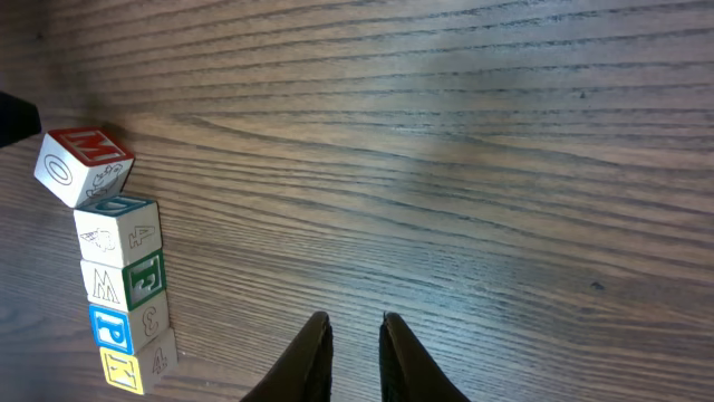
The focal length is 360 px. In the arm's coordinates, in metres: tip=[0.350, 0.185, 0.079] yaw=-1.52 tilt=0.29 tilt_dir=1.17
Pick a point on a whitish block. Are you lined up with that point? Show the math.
Whitish block: at (83, 166)
Where the gripper would land: (401, 221)
Offset right in the picture: about -0.162 m
Offset up in the picture: about 0.022 m
Picture right, in the arm's axes = (cos(yaw), sin(yaw)) = (cos(-1.52), sin(-1.52)) = (0.051, -0.999)
Picture up, in the arm's axes = (-sin(yaw), cos(yaw)) = (0.999, 0.051)
Move = offset right * picture right + offset up * picture up = -0.162 * (0.051, -0.999) + 0.022 * (0.999, 0.051) = (0.014, 0.163) m
Target = tip + move = (0.350, 0.185) + (0.014, 0.163) = (0.364, 0.348) m
Distance to move = sqrt(0.014^2 + 0.163^2) = 0.164 m
Lined up (within 0.02 m)? 0.164 >= 0.02, so no
